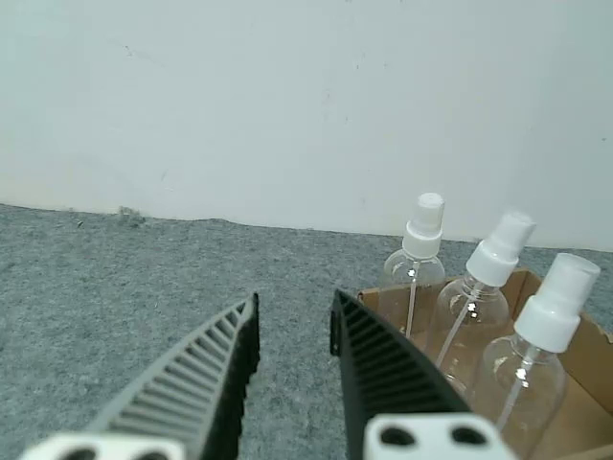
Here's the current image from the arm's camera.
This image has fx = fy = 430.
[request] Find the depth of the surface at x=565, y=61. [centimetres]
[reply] That's 50.0 centimetres.
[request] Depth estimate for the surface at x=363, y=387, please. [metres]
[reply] Estimated at 0.090 metres.
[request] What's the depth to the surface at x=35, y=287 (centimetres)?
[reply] Depth: 47.6 centimetres.
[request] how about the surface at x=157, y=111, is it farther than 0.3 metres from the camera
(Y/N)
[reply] Y
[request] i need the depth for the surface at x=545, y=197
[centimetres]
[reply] The surface at x=545, y=197 sits about 59.4 centimetres away.
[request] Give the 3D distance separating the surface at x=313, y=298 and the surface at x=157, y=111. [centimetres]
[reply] 32.0 centimetres or so.
